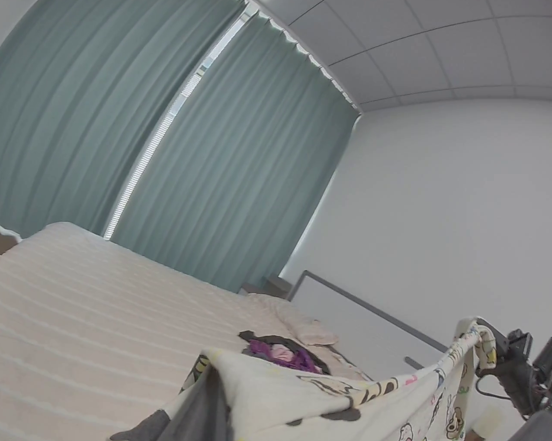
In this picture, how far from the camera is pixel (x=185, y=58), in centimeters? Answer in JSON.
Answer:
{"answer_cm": 151.7}
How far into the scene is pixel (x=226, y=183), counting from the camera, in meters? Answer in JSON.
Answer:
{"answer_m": 1.929}
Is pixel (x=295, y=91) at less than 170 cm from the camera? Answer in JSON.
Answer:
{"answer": false}
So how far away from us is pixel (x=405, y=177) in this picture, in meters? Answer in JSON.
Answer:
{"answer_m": 1.900}
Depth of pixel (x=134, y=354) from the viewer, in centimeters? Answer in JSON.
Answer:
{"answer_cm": 45.4}
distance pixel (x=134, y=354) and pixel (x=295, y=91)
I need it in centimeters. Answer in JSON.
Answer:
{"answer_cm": 245.9}
